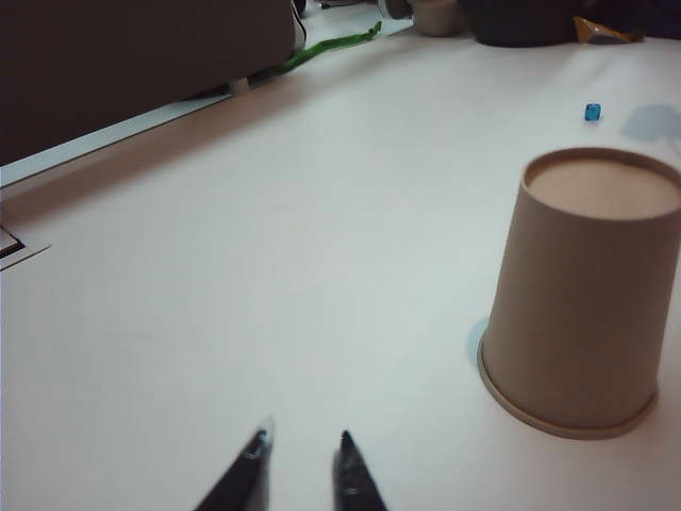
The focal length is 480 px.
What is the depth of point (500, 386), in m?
0.205
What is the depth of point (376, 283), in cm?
28.0
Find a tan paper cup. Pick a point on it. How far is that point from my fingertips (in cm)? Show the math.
Where the fingertips would meet: at (302, 450), depth ≈ 9.5 cm
Tan paper cup: at (568, 357), depth ≈ 17.5 cm
Ahead = object depth - fingertip depth = 17.5 - 9.5 = 8.0 cm
Right of the fingertips ≈ 8.8 cm
Down from the fingertips ≈ -0.2 cm
Distance = √(ahead² + right² + down²) = √(8.0² + 8.8² + (-0.2)²) = 11.9 cm
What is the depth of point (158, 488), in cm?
19.1
